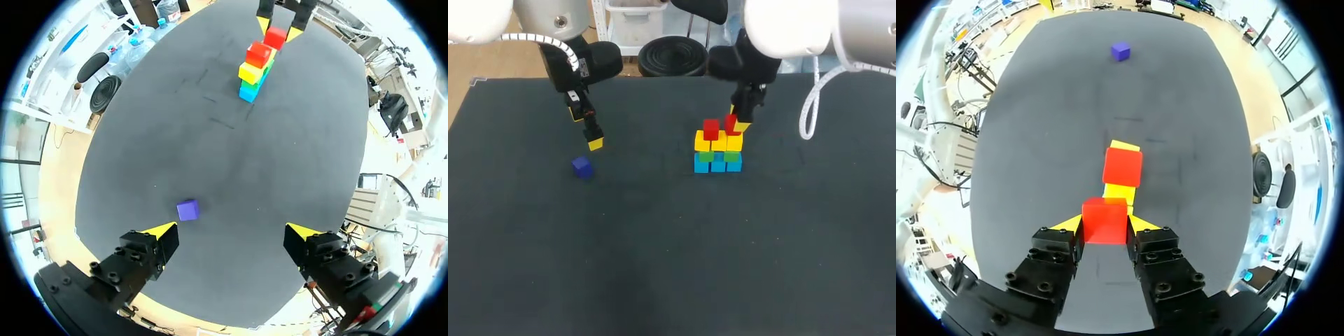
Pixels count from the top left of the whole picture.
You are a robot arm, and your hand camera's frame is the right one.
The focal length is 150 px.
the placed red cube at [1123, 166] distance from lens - 118 mm
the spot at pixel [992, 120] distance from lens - 267 mm
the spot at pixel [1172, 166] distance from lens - 233 mm
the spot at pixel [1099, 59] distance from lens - 276 mm
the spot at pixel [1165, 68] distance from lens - 265 mm
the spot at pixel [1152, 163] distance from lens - 235 mm
